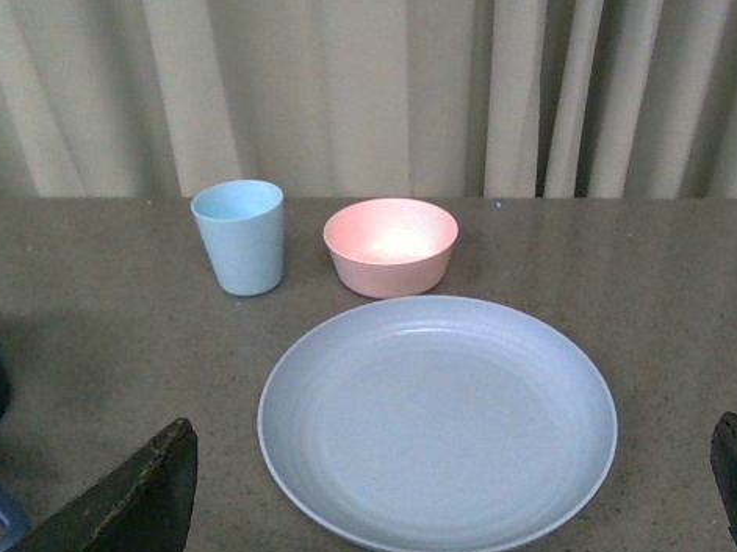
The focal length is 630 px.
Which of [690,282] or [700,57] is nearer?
[690,282]

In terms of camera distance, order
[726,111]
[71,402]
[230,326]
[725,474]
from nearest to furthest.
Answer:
[725,474]
[71,402]
[230,326]
[726,111]

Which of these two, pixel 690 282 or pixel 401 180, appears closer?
pixel 690 282

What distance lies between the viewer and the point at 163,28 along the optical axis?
632mm

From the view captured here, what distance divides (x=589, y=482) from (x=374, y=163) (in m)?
0.446

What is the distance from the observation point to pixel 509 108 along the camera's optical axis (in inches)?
25.37

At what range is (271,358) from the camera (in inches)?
19.07

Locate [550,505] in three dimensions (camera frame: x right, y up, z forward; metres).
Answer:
(0.102, -0.130, 0.342)

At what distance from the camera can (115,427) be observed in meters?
0.430

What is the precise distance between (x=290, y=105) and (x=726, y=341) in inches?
19.31

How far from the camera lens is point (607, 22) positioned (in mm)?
607

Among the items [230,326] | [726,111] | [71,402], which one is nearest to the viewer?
[71,402]

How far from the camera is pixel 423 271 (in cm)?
52.7

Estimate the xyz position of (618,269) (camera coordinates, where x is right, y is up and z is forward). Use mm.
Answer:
(236, 6, 575)

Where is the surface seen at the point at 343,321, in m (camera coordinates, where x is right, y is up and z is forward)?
(-0.018, -0.034, 0.469)

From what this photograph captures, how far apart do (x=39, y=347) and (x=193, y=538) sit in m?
0.245

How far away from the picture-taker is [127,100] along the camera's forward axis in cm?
71.1

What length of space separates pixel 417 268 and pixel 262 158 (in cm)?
29.9

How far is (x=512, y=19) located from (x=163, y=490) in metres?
0.598

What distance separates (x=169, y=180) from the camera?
771 mm

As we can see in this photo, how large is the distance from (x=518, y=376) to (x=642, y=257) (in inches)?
9.48

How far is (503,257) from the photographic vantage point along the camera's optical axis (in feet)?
1.964

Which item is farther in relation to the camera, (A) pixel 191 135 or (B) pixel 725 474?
(A) pixel 191 135
